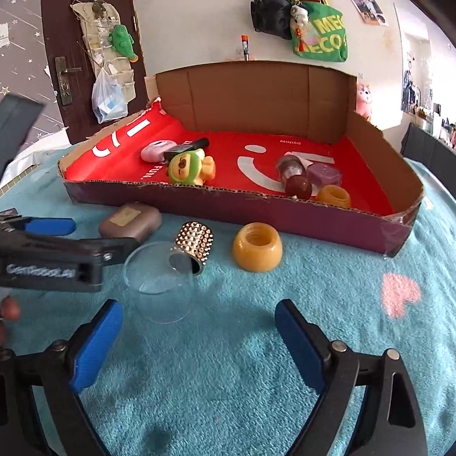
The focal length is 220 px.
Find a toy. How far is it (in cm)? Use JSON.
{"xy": [189, 168], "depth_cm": 19.9}
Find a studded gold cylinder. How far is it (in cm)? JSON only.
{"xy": [193, 239], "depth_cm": 14.4}
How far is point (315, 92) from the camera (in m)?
0.243
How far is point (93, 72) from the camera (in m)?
0.743
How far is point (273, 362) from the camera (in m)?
0.099
